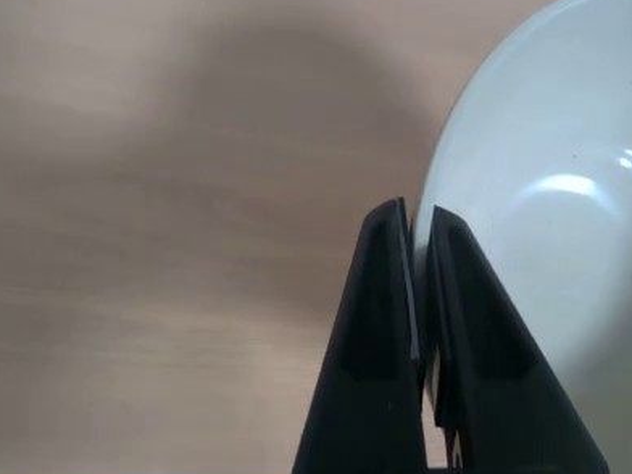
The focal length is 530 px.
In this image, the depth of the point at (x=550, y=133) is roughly 140mm.
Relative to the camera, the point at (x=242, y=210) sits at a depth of 201mm.
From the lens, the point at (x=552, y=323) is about 150mm away.
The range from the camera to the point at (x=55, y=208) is 185mm.
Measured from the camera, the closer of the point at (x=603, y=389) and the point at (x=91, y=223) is the point at (x=603, y=389).
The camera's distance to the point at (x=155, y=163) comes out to 200mm.
